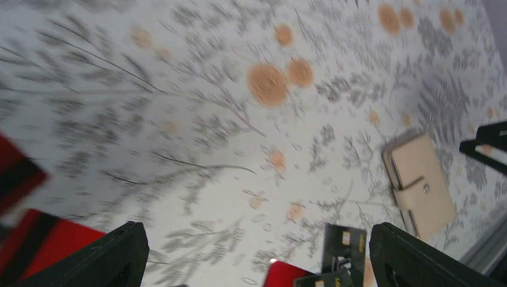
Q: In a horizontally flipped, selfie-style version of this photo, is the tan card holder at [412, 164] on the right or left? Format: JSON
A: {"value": "left"}
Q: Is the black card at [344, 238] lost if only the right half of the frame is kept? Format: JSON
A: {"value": "no"}
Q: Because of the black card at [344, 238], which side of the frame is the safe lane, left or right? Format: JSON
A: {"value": "left"}
